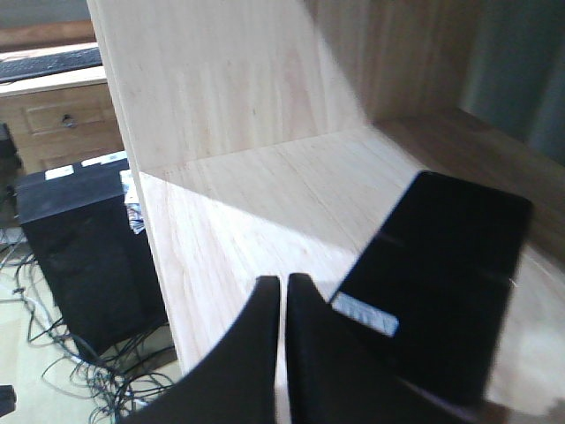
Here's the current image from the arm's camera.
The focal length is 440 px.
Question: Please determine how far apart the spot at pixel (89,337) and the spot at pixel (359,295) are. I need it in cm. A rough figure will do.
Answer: approximately 141 centimetres

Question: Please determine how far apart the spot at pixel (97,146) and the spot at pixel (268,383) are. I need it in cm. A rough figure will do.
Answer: approximately 184 centimetres

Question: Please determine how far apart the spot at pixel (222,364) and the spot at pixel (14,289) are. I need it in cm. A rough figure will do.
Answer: approximately 200 centimetres

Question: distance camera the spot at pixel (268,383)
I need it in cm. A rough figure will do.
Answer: approximately 7 centimetres

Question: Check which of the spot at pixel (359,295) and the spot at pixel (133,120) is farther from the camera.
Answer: the spot at pixel (133,120)

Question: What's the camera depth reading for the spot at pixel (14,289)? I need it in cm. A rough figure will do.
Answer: approximately 174 centimetres

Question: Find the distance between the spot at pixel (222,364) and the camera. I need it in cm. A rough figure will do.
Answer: approximately 7 centimetres

